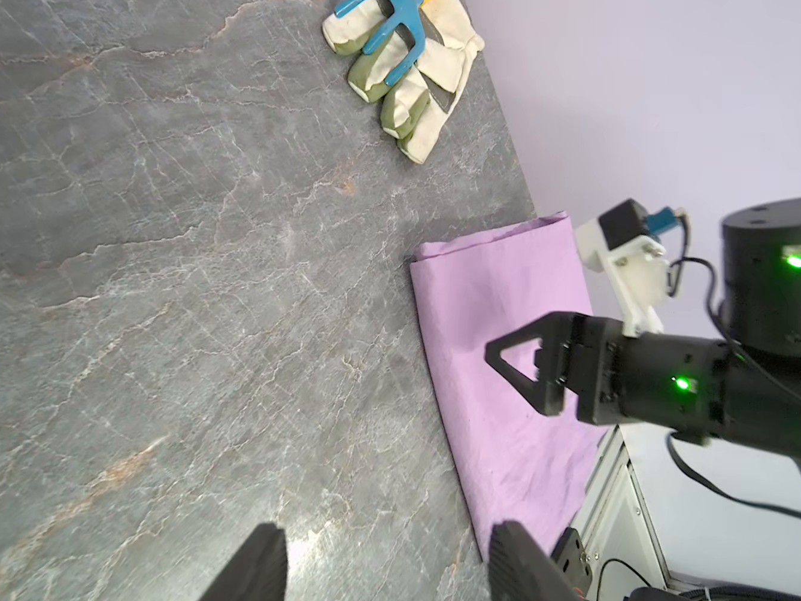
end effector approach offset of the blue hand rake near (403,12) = 0.41 metres
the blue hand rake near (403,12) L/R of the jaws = right
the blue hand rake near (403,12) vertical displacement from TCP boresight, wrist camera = up: 0.16 metres
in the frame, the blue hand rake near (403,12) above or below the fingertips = above
